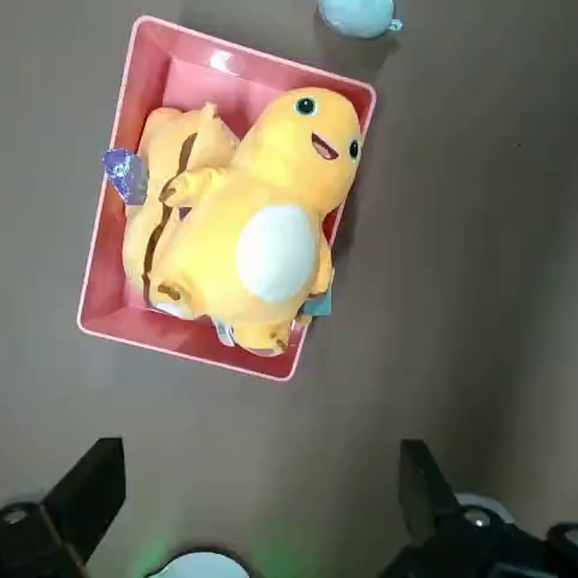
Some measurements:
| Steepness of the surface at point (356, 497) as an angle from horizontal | 0 degrees |
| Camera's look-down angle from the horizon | 79 degrees |
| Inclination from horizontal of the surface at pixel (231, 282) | 12 degrees |
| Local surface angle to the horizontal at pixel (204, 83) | 1 degree |
